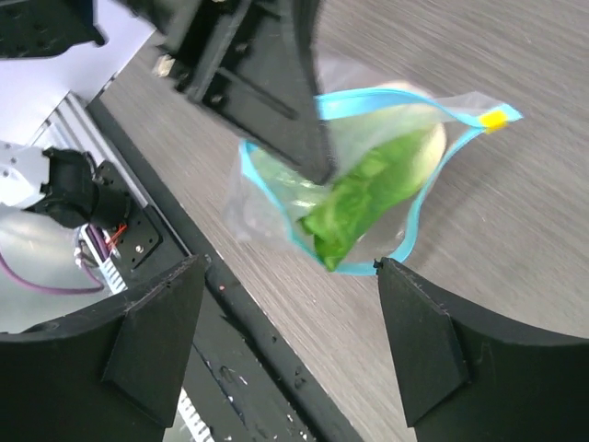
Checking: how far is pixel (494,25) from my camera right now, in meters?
0.412 meters.
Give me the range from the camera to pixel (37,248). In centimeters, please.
63.2 centimeters.
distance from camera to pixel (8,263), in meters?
0.654 meters.
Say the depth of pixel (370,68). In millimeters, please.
461 millimeters.
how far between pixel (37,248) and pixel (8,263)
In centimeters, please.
7.7 centimeters.
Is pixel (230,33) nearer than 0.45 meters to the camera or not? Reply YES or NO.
YES.
